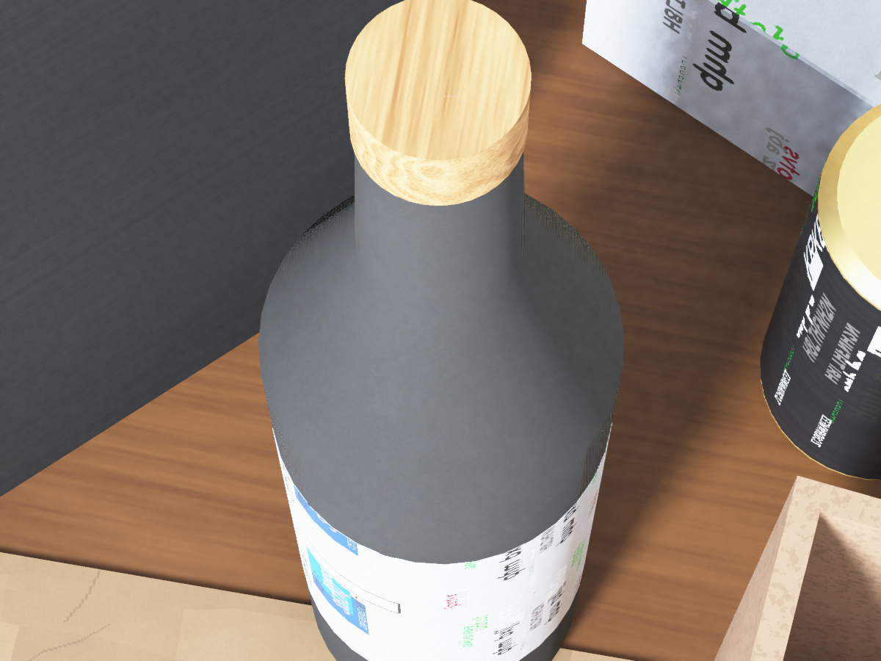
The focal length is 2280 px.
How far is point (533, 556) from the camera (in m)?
0.507
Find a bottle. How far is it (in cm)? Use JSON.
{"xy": [441, 362], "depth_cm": 42.8}
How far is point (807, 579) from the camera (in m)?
0.519
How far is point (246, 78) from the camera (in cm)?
53.9
